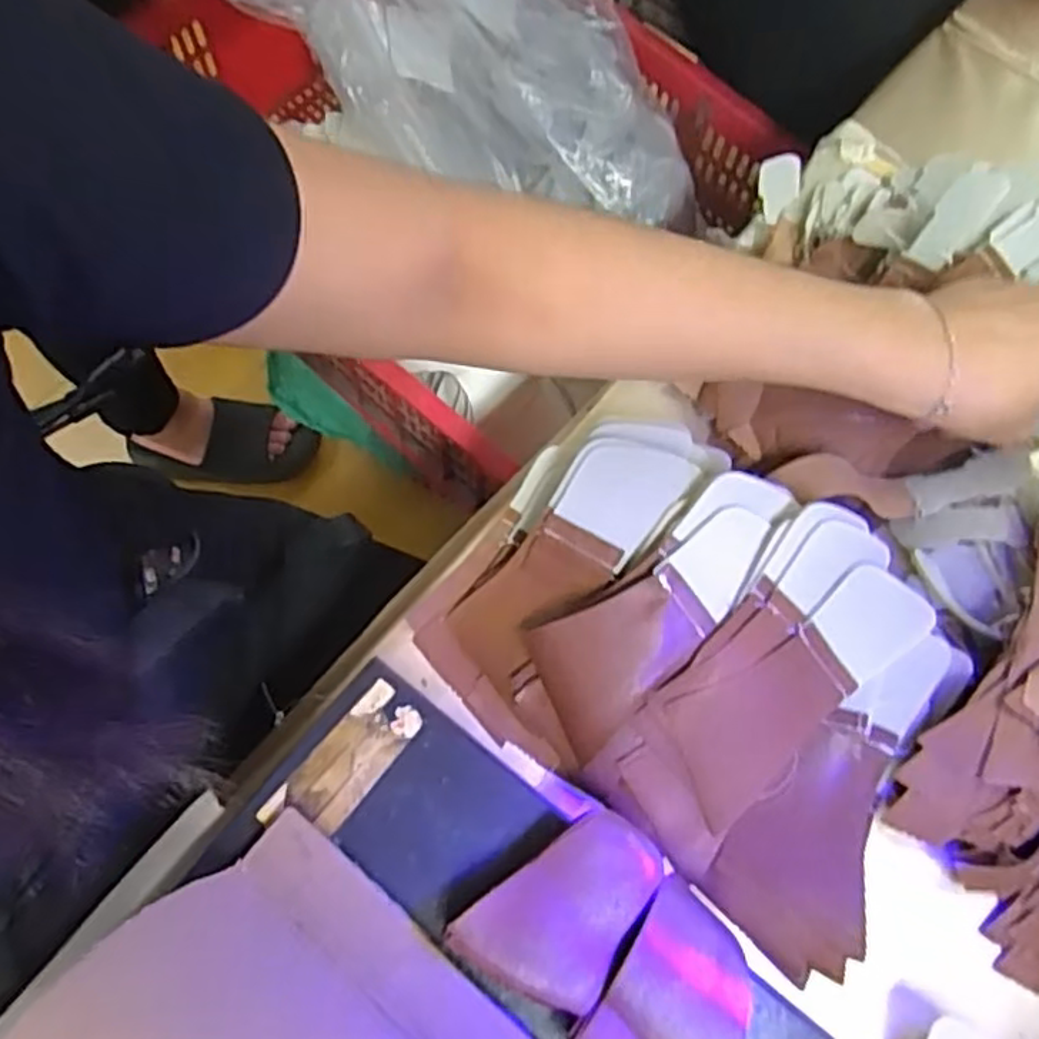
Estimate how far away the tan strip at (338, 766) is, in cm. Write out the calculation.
Edge pixels: (392, 686), (265, 827)
Real size ≈ 8.7 cm
Apparent size = √((392 - 265)² + (827 - 686)²) = 190 px
Focal length ≈ 850 px
Depth = focal length · real size / apparent size = 850 · 8.7 / 190 = 38.9 cm
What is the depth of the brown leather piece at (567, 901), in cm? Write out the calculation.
Edge pixels: (608, 810), (510, 993)
Real size ≈ 8.7 cm
Apparent size = √((608 - 510)² + (993 - 810)²) = 208 px
Depth = focal length · real size / apparent size = 850 · 8.7 / 208 = 35.6 cm
